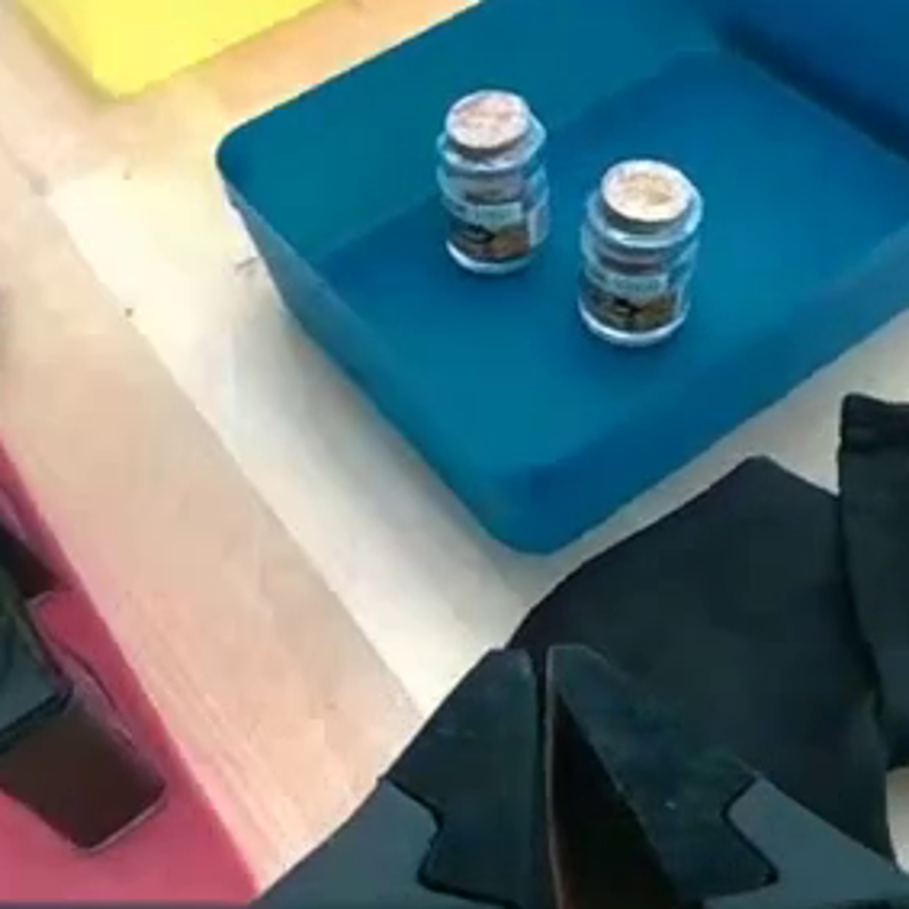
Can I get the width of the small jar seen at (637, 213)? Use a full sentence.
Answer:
The estimated width of the small jar seen at (637, 213) is 1.5 in.
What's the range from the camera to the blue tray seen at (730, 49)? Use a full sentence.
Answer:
The blue tray seen at (730, 49) has a depth from the camera of 18.2 in.
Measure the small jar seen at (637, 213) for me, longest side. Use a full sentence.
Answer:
From one end to the other, the small jar seen at (637, 213) is roughly 2.5 in.
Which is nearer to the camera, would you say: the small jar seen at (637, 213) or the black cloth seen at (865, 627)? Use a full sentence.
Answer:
Comparing how far the small jar seen at (637, 213) and the black cloth seen at (865, 627) are from the camera, the nearer is the black cloth.
